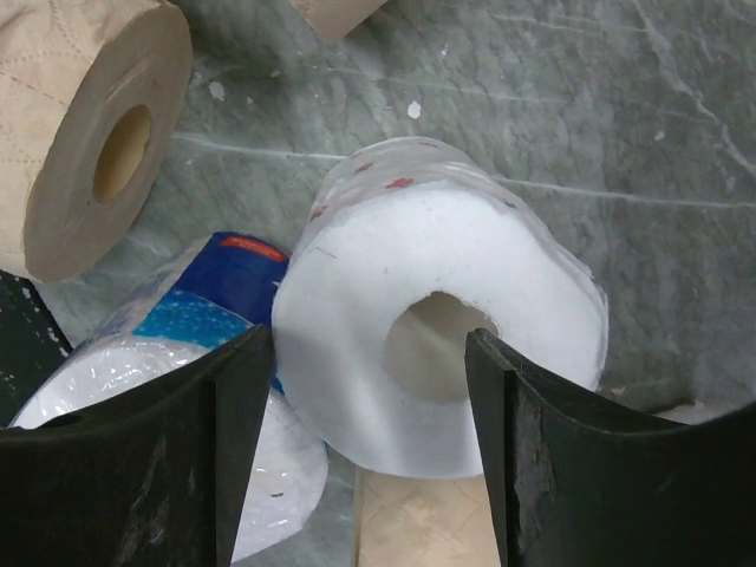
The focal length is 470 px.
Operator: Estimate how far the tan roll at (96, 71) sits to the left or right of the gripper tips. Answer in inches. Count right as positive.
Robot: -3.2
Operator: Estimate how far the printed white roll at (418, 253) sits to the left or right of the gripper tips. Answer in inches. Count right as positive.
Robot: +0.5
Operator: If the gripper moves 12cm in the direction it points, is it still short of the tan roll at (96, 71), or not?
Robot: No.
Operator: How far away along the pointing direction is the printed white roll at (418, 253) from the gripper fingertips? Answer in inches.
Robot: 0.4
